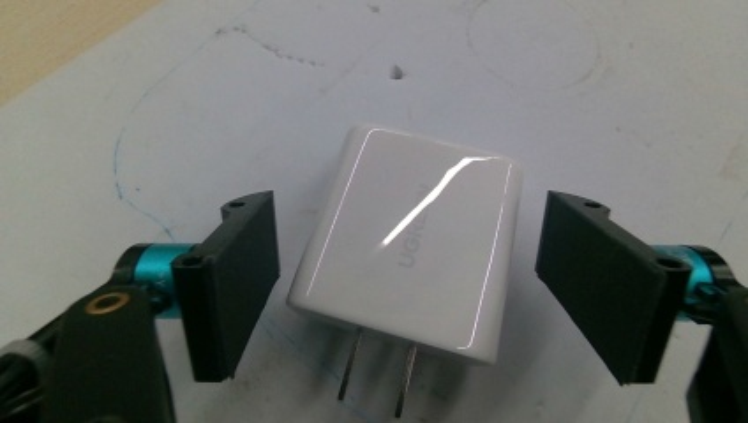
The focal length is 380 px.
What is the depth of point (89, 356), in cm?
5.0
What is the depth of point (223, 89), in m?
0.136
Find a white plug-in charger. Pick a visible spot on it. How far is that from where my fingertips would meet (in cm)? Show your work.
Where the fingertips would meet: at (406, 236), depth ≈ 11.4 cm
White plug-in charger: at (410, 242), depth ≈ 8.6 cm
Ahead = object depth − fingertip depth = 8.6 − 11.4 = -2.8 cm
Right of the fingertips ≈ -0.2 cm
Down from the fingertips ≈ -0.1 cm
Straight-line distance = √(ahead² + right² + down²) = √((-2.8)² + (-0.2)² + (-0.1)²) = 2.8 cm
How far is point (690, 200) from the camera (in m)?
0.120
